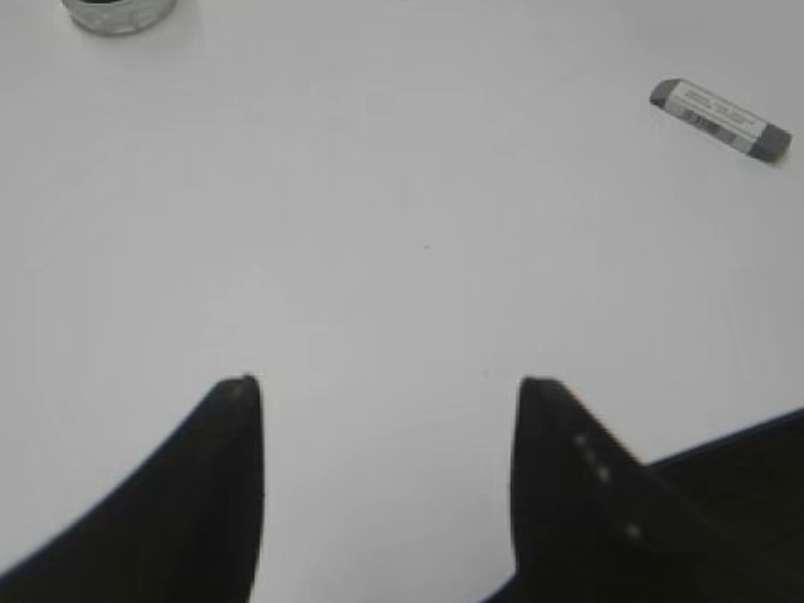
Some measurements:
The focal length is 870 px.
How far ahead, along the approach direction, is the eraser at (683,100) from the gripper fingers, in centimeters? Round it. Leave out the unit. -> 31
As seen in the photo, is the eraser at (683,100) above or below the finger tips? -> above
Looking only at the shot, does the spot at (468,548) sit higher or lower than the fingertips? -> lower
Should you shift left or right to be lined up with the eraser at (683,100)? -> right
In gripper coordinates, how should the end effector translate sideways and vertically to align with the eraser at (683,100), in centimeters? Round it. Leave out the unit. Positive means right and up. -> (15, -3)
